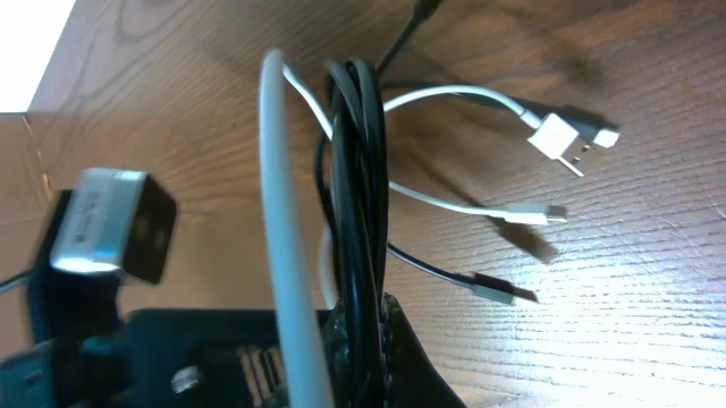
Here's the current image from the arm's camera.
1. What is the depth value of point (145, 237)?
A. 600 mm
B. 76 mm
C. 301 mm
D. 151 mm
D.
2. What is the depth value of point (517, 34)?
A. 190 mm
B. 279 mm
A.
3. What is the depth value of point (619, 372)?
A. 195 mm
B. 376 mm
A.
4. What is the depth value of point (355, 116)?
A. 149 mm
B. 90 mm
B.
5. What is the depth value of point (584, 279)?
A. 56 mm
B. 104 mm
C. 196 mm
C.
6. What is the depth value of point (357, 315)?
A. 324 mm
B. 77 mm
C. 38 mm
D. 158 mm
B.
